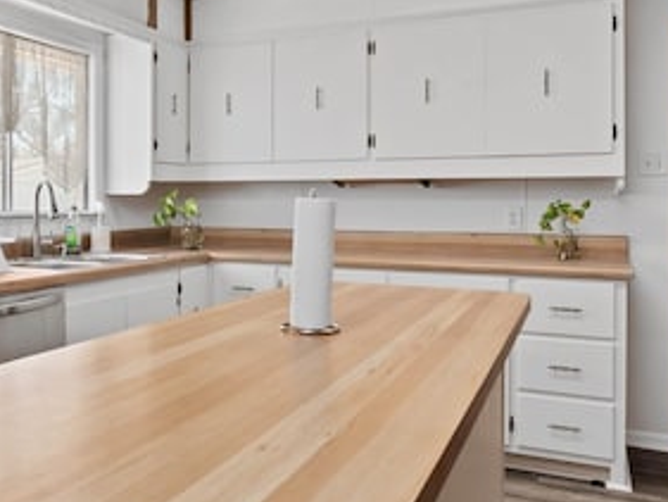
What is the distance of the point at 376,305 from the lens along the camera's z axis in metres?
1.97

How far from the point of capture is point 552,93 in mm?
3730

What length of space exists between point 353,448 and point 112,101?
358 centimetres

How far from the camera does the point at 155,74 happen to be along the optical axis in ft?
13.2

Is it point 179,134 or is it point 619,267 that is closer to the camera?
point 619,267

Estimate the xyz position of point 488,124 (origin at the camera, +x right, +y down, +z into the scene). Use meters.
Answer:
(0.73, -0.62, 3.83)

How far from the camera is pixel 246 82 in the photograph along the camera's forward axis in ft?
14.0

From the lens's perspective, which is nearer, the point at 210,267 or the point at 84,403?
the point at 84,403

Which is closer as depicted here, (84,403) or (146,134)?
(84,403)

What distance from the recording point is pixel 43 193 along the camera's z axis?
141 inches

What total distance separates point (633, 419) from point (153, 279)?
2417 mm

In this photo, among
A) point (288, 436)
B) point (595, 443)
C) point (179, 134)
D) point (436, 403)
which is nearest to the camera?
point (288, 436)

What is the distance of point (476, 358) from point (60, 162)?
2.96 metres

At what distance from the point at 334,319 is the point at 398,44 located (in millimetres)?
2520

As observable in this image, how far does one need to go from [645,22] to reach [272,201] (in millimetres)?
2124

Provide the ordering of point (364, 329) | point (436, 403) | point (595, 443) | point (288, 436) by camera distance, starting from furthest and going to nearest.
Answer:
point (595, 443)
point (364, 329)
point (436, 403)
point (288, 436)

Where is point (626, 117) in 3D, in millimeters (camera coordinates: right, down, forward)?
(1382, -658, 3935)

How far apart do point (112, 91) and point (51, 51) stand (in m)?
0.49

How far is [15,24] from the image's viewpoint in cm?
330

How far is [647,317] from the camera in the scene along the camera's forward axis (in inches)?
156

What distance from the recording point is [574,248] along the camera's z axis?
3847 mm

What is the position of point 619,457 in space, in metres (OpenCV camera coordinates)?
(1.15, 0.85, 3.47)

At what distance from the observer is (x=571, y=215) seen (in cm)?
383
